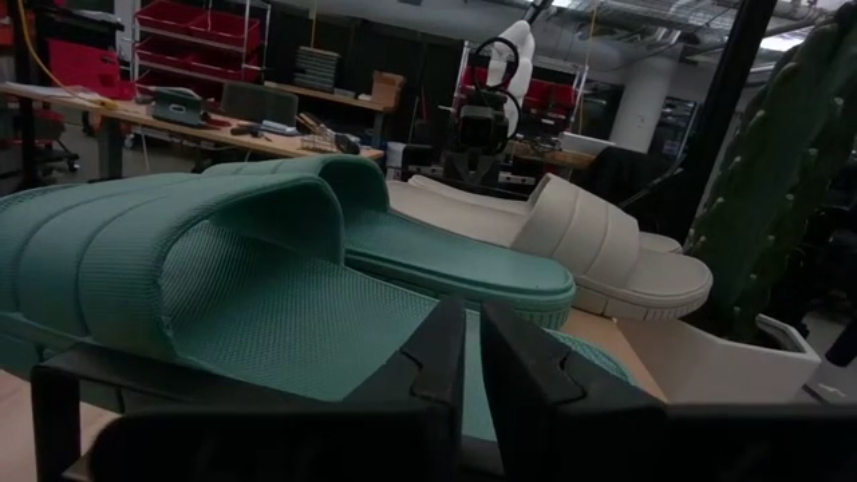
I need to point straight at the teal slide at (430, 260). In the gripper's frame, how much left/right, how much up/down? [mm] It's 11 mm left and 36 mm down.
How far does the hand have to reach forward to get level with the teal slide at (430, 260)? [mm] 130 mm in the pointing direction.
